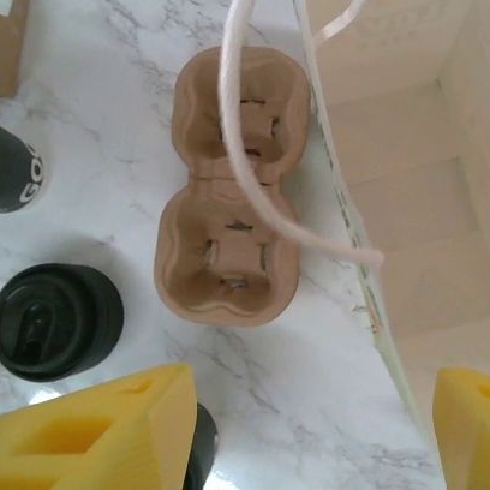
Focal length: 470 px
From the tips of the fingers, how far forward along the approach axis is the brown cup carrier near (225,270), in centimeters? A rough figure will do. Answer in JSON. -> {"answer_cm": 26}
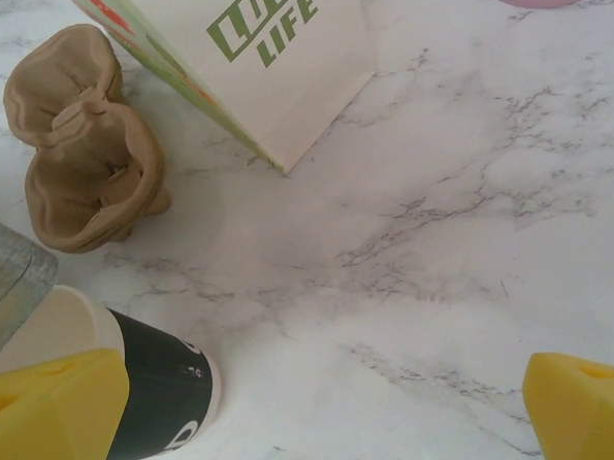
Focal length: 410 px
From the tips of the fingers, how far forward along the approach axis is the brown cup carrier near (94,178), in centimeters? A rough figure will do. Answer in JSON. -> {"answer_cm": 25}
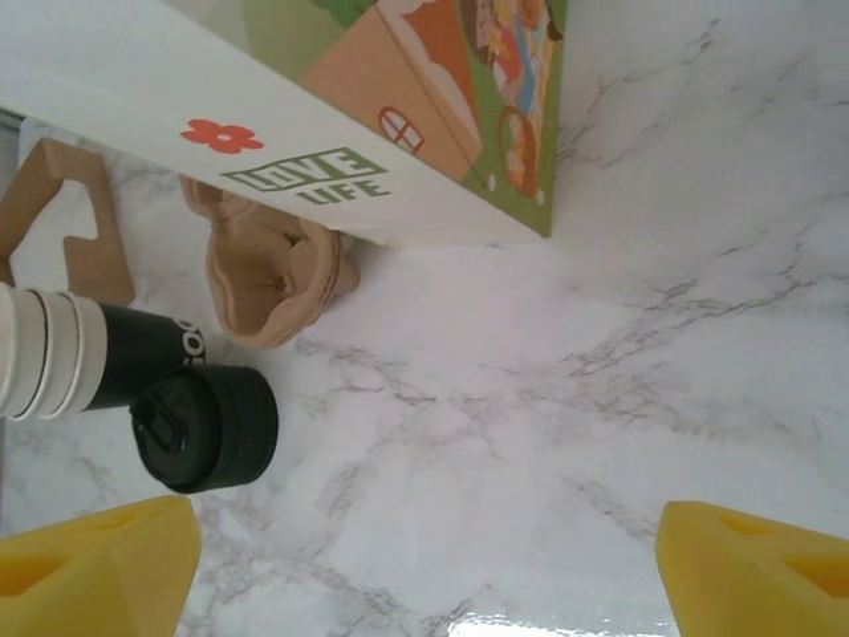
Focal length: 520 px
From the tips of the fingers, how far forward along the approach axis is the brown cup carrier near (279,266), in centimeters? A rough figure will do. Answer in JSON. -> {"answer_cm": 28}
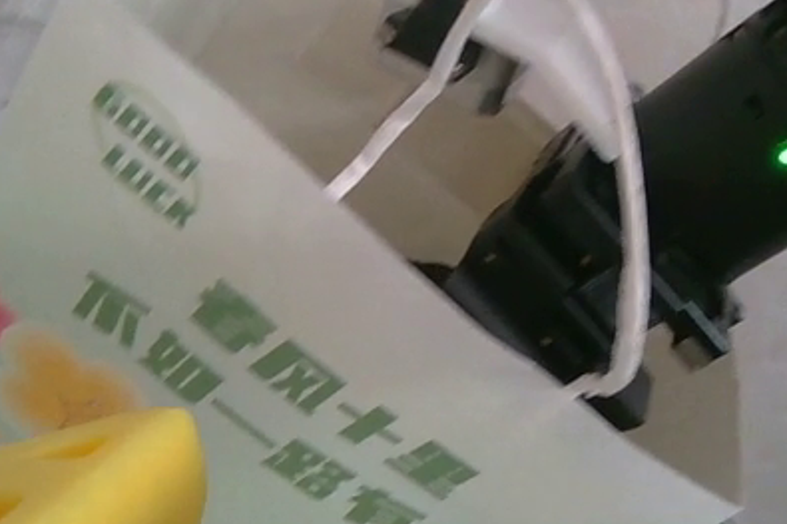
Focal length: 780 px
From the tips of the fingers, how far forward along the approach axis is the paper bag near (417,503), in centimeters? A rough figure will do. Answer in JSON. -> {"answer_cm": 8}
